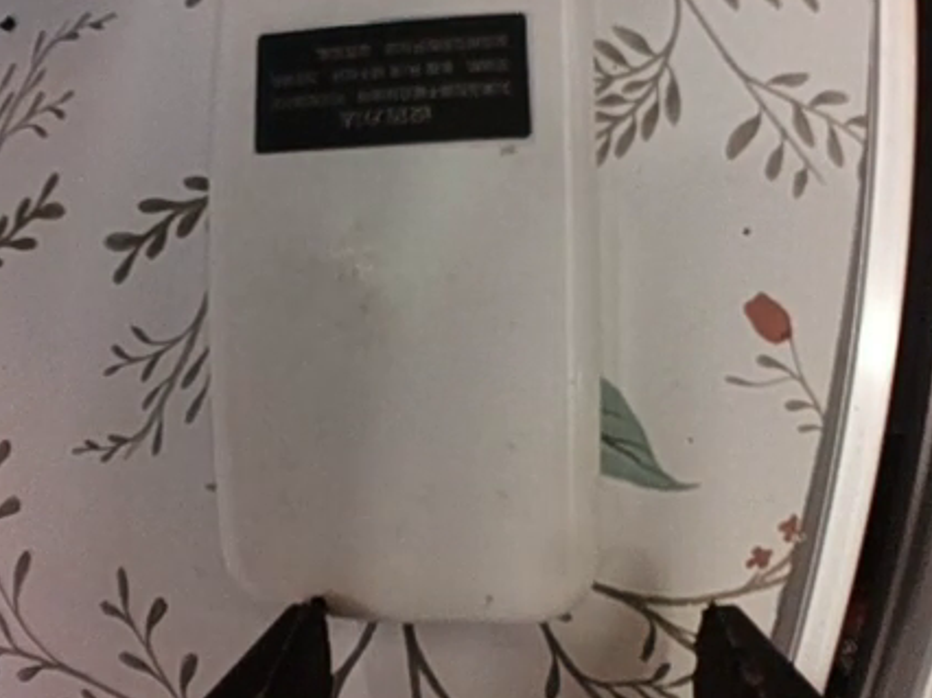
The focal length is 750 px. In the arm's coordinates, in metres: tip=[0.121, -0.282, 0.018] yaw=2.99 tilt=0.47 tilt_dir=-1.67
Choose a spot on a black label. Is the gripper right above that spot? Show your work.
Black label: pixel (434, 77)
Spot straight below the gripper: (514, 640)
Gap right in the image ≈ -0.010 m
Gap up in the image ≈ 0.076 m
Image right, in the arm's axes = (cos(yaw), sin(yaw)) = (cos(2.99), sin(2.99)) = (-0.989, 0.151)
Image up, in the arm's axes = (-sin(yaw), cos(yaw)) = (-0.151, -0.989)
Move = gap right × image right + gap up × image up = -0.010 × (-0.989, 0.151) + 0.076 × (-0.151, -0.989) = (-0.002, -0.077) m
New position = tip + move = (0.121, -0.282) + (-0.002, -0.077) = (0.119, -0.359) m
Distance to move = √((-0.002)² + (-0.077)²) = 0.077 m
Lined up (within 0.02 m)? 0.077 ≥ 0.02, so no
